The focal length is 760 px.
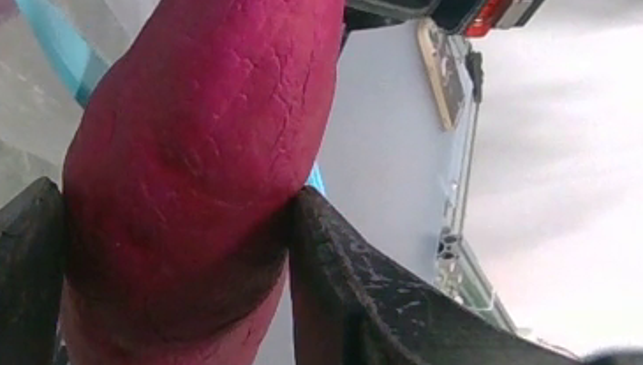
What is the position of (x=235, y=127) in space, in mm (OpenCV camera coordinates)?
(-14, -9, 118)

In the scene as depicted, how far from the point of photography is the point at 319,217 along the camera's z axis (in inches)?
4.75

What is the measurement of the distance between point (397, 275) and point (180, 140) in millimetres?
40

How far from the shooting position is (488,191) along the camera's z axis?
66.69 inches

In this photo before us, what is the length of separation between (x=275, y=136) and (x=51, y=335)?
0.162 feet

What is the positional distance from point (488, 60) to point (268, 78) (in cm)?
131.0

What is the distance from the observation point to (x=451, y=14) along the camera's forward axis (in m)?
0.173

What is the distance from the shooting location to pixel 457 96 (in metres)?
0.987

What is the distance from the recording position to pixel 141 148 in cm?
12.0

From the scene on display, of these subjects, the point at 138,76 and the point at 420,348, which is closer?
the point at 420,348

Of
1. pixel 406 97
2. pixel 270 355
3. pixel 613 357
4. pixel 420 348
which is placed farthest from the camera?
pixel 406 97

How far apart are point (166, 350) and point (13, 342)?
1.63 inches

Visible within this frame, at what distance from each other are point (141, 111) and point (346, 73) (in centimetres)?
60.7

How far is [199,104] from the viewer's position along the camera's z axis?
116mm

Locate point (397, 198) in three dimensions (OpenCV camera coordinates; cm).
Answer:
(7.5, 1.5, 81.3)

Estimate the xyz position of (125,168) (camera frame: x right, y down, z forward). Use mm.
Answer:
(-32, -2, 121)

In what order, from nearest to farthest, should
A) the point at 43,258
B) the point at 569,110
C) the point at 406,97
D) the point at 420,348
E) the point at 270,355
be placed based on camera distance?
the point at 420,348
the point at 43,258
the point at 270,355
the point at 406,97
the point at 569,110

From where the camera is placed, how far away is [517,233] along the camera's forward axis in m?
1.784

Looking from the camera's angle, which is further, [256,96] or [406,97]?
[406,97]

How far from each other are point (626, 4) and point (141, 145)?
3.977ft

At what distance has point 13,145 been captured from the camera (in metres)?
0.372

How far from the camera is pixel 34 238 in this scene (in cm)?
10.9
